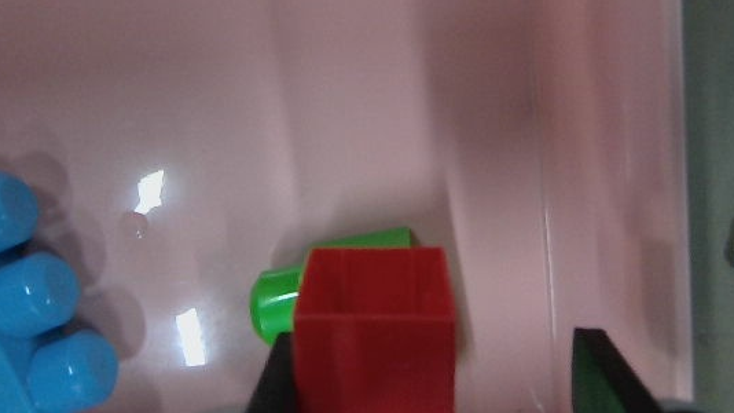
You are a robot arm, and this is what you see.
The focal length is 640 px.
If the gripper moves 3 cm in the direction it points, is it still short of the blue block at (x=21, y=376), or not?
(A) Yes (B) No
(A)
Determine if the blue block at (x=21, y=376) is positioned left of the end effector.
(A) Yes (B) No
(A)
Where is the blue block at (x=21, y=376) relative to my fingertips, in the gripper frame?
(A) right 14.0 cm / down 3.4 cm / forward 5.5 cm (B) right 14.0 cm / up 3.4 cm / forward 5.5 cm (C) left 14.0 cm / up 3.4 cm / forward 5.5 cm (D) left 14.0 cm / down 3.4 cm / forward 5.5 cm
(D)
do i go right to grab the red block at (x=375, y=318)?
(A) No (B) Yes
(A)
